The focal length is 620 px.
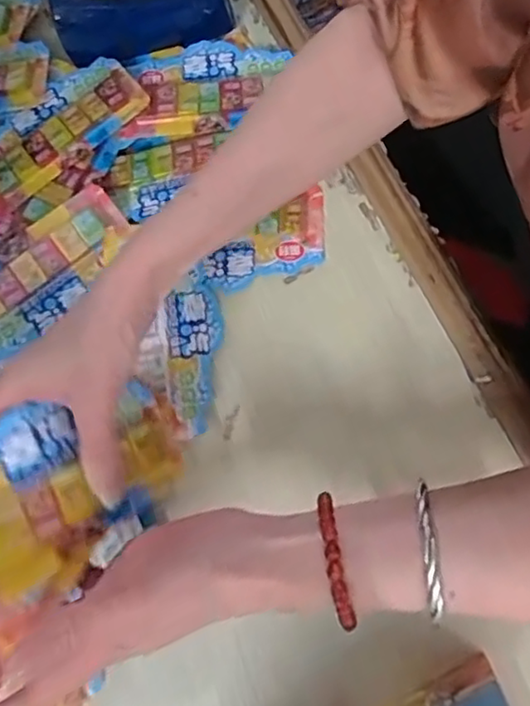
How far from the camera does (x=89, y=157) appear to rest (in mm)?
459

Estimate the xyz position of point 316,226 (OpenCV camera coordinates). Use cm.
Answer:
(3.8, -9.7, 45.2)

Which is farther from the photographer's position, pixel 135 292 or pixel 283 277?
pixel 283 277

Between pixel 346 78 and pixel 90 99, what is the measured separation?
228mm

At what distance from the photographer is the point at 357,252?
1.474ft

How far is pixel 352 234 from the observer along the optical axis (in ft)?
1.475

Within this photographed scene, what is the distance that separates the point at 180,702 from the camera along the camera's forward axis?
1.495ft

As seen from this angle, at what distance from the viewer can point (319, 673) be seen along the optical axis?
0.448 meters

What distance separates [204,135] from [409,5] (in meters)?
0.223

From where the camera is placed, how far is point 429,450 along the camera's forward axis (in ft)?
1.432

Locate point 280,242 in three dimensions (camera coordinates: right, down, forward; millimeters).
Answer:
(12, -85, 455)

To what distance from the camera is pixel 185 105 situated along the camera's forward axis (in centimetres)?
45.4

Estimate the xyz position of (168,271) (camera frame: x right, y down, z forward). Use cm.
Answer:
(-5.6, -5.1, 36.6)

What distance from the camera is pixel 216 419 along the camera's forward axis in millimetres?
458

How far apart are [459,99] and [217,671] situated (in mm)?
376

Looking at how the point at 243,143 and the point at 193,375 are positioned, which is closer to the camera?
the point at 243,143

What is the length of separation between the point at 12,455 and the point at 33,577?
0.058 m

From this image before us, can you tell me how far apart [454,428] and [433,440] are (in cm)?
1.6

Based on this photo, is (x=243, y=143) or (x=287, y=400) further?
(x=287, y=400)

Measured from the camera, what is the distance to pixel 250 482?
0.448 m

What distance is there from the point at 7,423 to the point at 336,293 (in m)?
0.223
